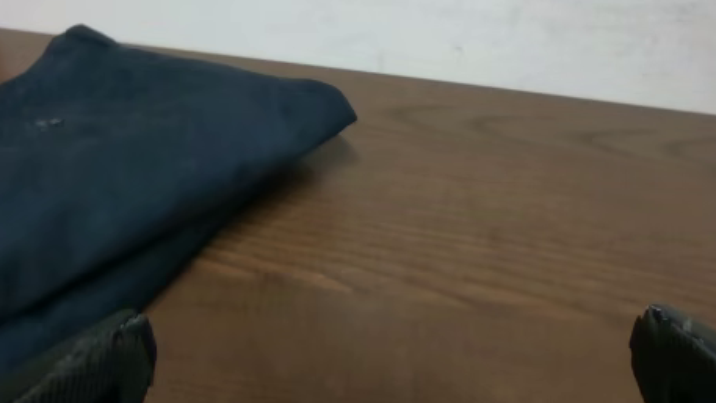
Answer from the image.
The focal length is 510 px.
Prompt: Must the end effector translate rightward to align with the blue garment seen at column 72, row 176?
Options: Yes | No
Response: No

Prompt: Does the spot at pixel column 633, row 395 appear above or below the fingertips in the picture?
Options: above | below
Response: below

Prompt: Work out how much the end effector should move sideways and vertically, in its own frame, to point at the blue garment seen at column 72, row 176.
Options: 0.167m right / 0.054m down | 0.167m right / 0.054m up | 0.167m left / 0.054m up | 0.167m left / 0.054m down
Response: 0.167m left / 0.054m down

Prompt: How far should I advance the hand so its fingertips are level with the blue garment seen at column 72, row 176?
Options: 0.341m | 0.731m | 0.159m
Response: 0.159m

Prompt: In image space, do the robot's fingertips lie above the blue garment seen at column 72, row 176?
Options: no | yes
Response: no

